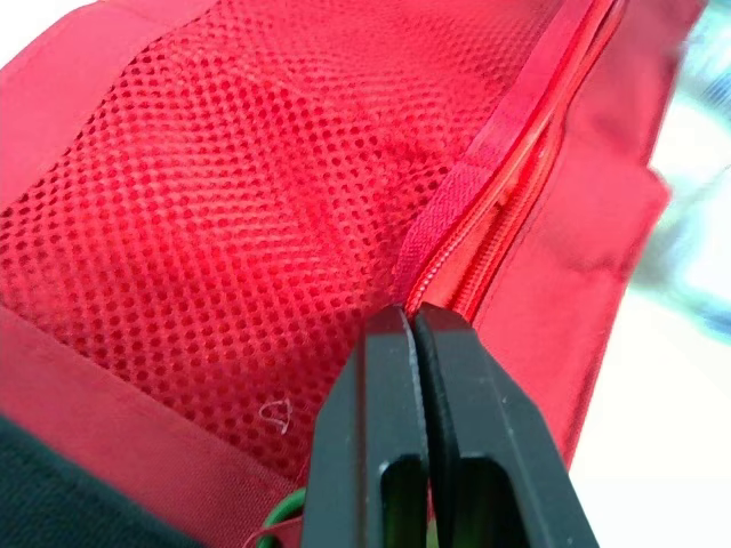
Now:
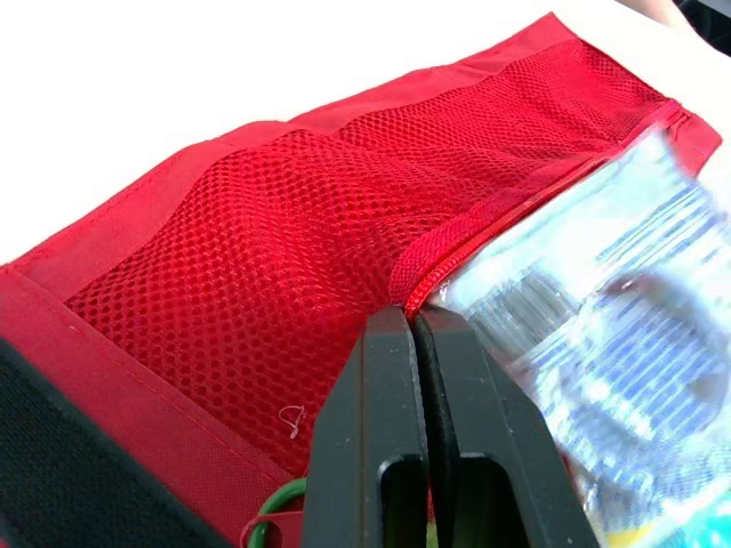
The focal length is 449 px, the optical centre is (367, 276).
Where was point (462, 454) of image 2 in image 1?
on the gripper
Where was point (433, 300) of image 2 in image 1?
moved
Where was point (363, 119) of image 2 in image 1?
out of view
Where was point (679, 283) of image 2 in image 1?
out of view
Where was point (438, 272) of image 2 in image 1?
moved
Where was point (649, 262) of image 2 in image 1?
out of view
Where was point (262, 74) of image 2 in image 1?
out of view
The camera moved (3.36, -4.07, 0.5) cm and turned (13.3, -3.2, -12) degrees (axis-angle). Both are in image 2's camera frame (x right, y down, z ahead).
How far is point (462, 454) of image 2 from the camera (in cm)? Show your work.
Match in image 1: it moves with the camera, so can't triangulate
Depth ≈ 5.7 cm
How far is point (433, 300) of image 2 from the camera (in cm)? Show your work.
Match in image 1: it moved, so can't triangulate
Depth ≈ 9.4 cm
